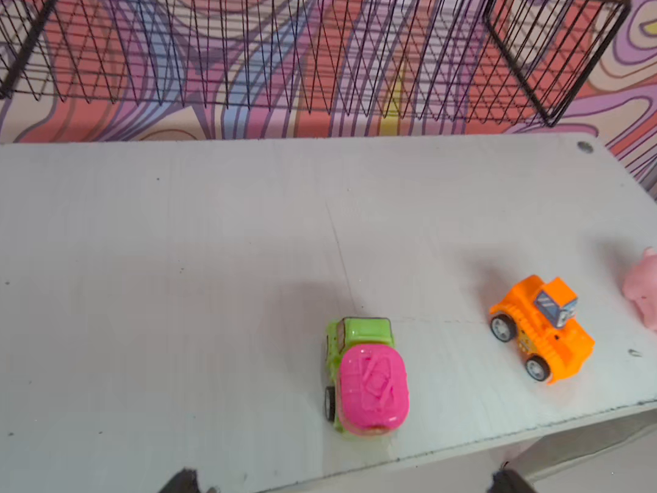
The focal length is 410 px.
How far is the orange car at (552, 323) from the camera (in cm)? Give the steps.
Physical size ~ 3.3 cm
Opposite edges: (519, 352), (577, 303)
Size in the image = sqrt((577 - 519)**2 + (352 - 303)**2) = 76 px
Distance from the camera = focal length * physical size / size in the image = 410 * 3.3 / 76 = 17.8 cm
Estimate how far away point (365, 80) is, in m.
0.470
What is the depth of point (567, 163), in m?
0.307
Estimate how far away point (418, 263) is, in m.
0.227
